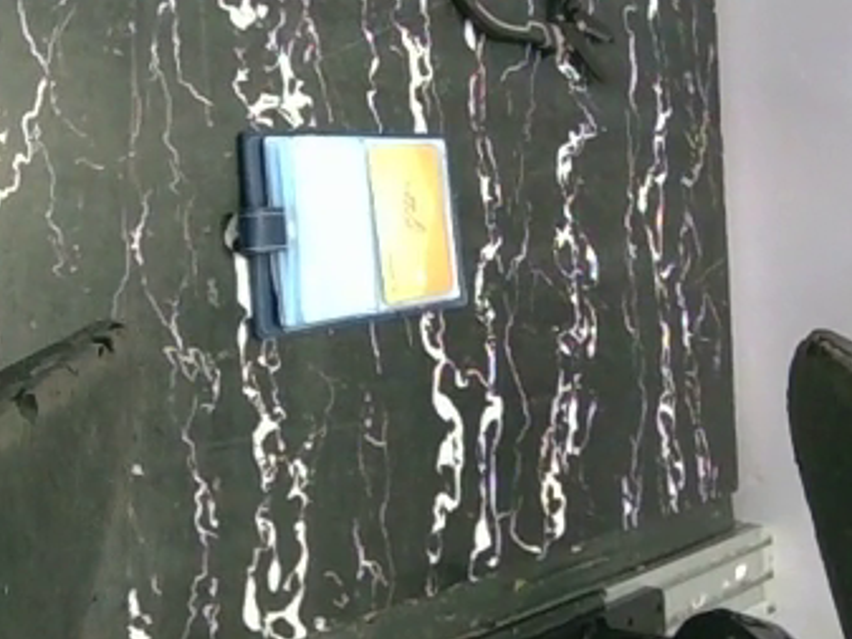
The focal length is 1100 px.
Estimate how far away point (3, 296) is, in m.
0.44
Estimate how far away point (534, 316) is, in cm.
72.6
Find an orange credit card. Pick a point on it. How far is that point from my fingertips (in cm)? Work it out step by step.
Where the fingertips would meet: at (460, 345), depth ≈ 14.9 cm
Orange credit card: at (413, 203), depth ≈ 62.4 cm
Ahead = object depth - fingertip depth = 62.4 - 14.9 = 47.5 cm
Right of the fingertips ≈ -3.4 cm
Down from the fingertips ≈ -2.4 cm
Total distance = sqrt(ahead^2 + right^2 + down^2) = sqrt(47.5^2 + (-3.4)^2 + (-2.4)^2) = 47.7 cm
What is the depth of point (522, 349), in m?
0.71
